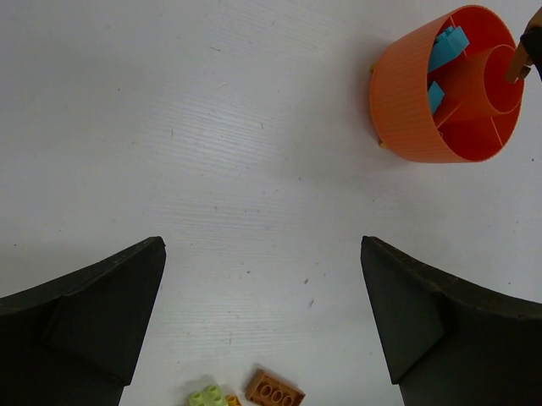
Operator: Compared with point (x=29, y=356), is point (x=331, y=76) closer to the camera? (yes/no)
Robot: no
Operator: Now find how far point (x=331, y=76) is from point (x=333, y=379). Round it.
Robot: approximately 35 cm
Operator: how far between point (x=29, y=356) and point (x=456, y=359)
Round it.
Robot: approximately 9 cm
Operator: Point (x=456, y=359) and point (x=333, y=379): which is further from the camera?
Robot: point (x=333, y=379)
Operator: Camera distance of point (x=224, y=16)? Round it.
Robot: approximately 31 cm
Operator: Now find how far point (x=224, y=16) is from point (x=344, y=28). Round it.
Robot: approximately 14 cm
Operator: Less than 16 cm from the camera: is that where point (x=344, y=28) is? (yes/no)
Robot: no
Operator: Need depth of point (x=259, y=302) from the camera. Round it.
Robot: approximately 35 cm
